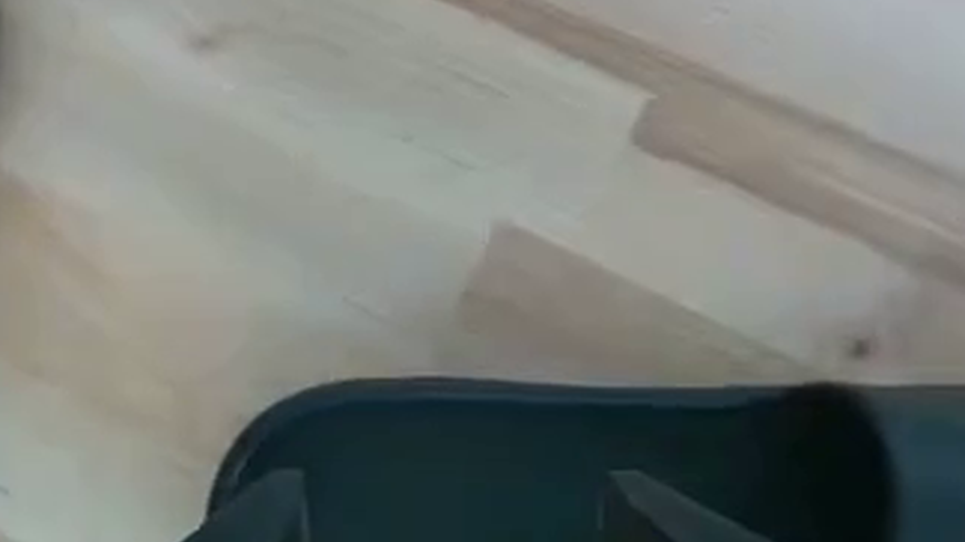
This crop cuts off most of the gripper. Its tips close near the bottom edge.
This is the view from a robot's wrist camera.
I'd like to know the vertical offset, gripper frame, from my fingers' line to the black strap sandal near x=948, y=537.
Answer:
42 mm down.
How far is the black strap sandal near x=948, y=537 in front of your fingers, counting only the direction they point?
Answer:
About 65 mm.
Should the end effector go left or right so it's aligned with the black strap sandal near x=948, y=537?
Answer:
Right.
